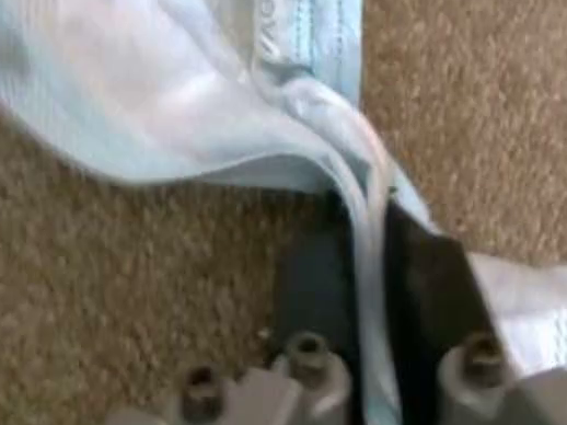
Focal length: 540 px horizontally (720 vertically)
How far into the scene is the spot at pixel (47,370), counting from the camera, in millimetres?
109 millimetres

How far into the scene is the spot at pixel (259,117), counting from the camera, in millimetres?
124 millimetres

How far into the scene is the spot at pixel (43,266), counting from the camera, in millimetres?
114 millimetres

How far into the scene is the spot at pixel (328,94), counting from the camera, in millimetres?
128 millimetres

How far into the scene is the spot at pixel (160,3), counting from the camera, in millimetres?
128 millimetres

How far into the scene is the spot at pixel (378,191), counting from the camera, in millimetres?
124 millimetres

